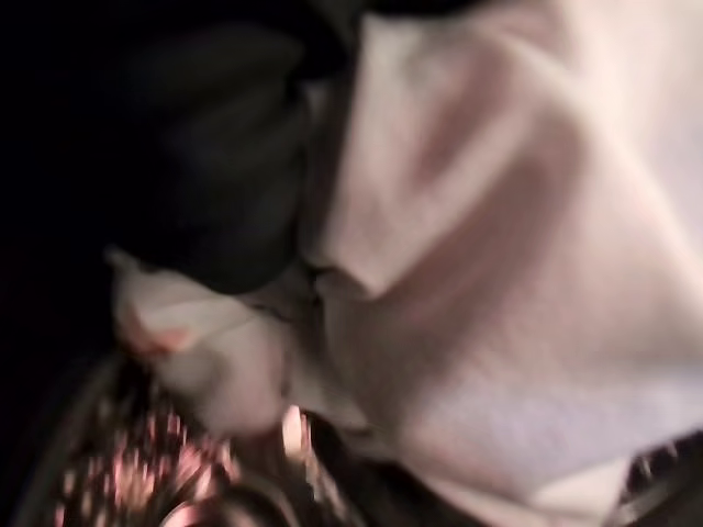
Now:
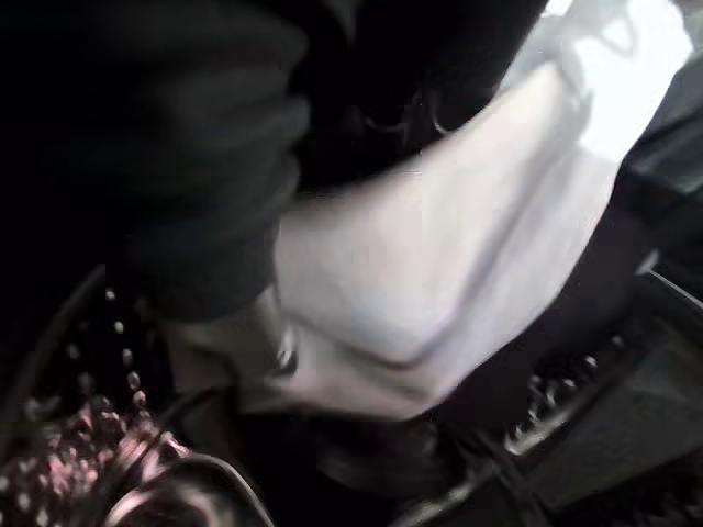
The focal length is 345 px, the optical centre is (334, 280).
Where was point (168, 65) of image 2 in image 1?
on the gripper
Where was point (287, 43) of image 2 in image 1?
on the gripper
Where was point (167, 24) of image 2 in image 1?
on the gripper
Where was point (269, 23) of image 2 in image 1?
on the gripper
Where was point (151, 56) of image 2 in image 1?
on the gripper
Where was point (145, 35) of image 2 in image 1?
on the gripper
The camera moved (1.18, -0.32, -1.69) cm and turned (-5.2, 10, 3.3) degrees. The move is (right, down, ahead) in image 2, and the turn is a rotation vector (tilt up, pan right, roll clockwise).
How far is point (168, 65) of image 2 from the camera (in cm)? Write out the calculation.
In image 1: it moves with the camera, so can't triangulate
Depth by eye ≈ 5.2 cm
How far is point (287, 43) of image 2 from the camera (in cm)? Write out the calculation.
In image 1: it moves with the camera, so can't triangulate
Depth by eye ≈ 5.9 cm
